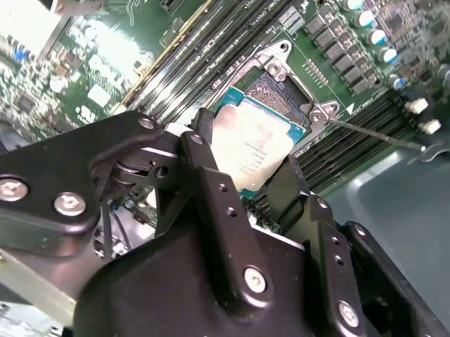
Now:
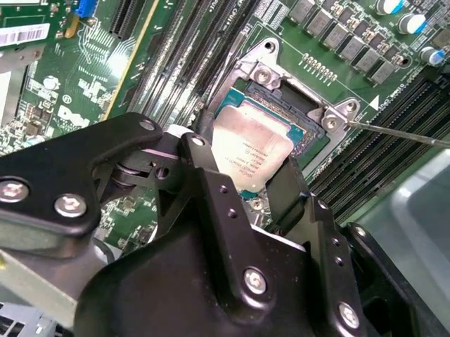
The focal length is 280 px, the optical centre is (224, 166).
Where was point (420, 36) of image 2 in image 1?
[391, 65]
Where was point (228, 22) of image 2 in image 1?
[256, 20]
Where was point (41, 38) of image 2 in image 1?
out of view
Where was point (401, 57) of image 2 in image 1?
[375, 78]
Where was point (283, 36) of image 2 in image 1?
[296, 41]
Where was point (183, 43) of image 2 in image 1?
[218, 28]
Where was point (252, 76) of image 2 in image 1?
[265, 67]
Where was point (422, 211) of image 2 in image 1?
[367, 196]
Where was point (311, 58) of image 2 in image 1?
[312, 63]
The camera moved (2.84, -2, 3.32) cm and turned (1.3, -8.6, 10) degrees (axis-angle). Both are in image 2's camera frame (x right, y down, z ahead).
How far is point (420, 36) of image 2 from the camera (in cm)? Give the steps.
In image 1: (391, 65)
Lens distortion: small
Corrected for the turn = (391, 65) rotated by (-1.3, 8.6, -10) degrees = (429, 28)
Shift in x = 429 - 420 = 9 px, too small to triangulate
Depth by eye ≈ 13.4 cm
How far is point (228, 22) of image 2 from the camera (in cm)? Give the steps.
In image 1: (256, 20)
Lens distortion: small
Corrected for the turn = (256, 20) rotated by (-1.3, 8.6, -10) degrees = (273, 18)
Shift in x = 273 - 228 = 45 px
Pixels from centre = 273 - 224 = 49 px
Depth = (focal length * move right - pixels from centre * move ahead) / shift = (280 * 2.84 - 49 * 3.32) / 45 = (795.2 - 162.68) / 45 = 632.52 / 45 = 14.1 cm
